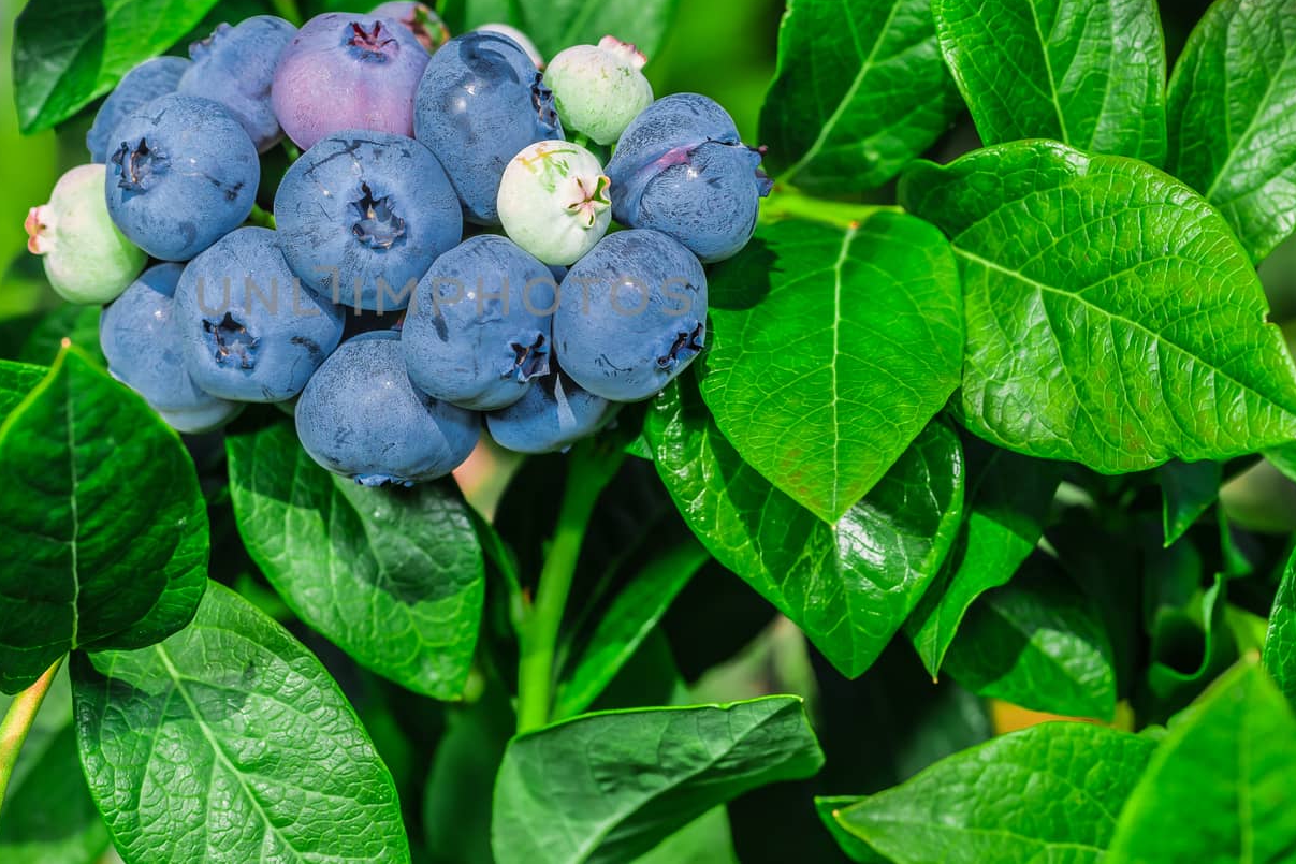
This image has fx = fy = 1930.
Question: Compare the blueberry cluster at pixel (399, 234) with the pale green unripe berry at pixel (82, 239) and say which is bigger.
Answer: blueberry cluster

Question: teleop here, will the ripe blue blueberry at pixel (482, 114) fit between the pads at 3 centimeters open? Answer yes or no.
Answer: Yes

